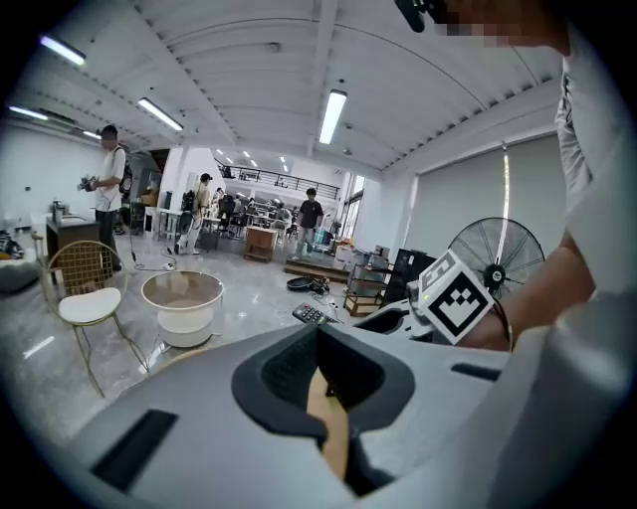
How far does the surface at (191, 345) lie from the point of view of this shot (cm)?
80.9
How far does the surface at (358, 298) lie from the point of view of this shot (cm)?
217.7
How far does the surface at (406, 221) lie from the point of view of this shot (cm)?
261.3
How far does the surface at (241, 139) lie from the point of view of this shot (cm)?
301.8
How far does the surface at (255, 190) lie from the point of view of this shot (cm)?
473.1
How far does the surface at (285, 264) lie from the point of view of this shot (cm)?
360.5
